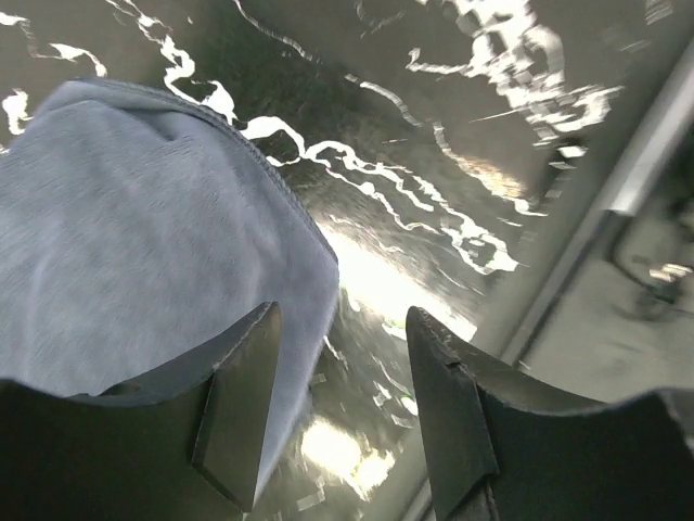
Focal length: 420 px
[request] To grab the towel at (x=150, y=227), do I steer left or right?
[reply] left
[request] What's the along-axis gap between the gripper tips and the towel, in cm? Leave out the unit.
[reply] 7
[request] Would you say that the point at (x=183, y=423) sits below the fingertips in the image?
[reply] yes
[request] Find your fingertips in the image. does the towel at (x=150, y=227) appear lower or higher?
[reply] higher
